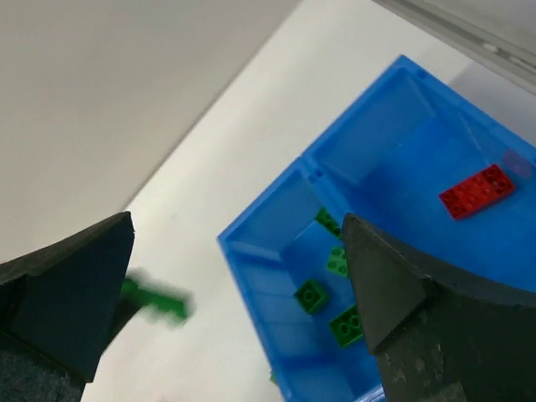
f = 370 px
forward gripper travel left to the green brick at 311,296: 0.096 m
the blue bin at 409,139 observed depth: 0.457 m
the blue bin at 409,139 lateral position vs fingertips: 0.202 m to the right
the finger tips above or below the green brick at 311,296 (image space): Above
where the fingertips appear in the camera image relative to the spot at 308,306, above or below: Above
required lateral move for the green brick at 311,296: Right
